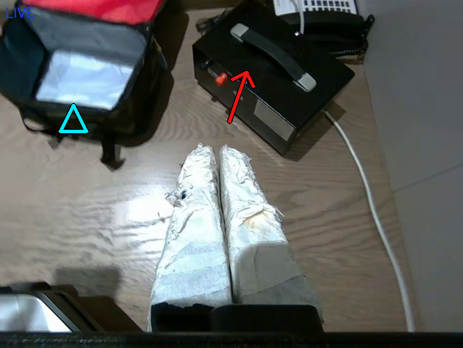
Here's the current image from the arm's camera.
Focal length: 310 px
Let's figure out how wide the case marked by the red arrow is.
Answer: ~28.5cm
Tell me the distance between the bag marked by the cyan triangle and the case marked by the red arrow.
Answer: ~35.6cm
